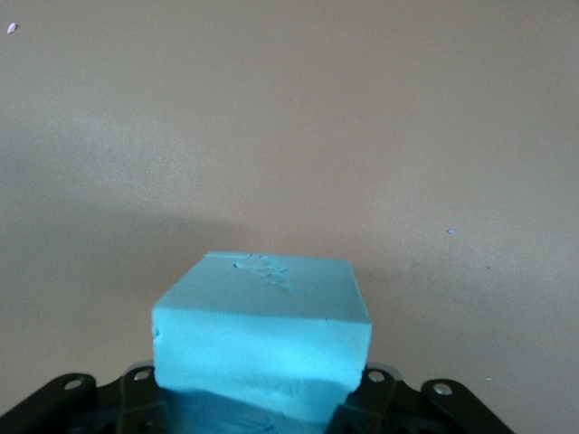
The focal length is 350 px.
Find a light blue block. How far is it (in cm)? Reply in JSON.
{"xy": [264, 334], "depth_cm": 10.0}
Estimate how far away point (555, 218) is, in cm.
26.2
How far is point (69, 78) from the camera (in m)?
0.254
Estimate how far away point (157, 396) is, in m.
0.098
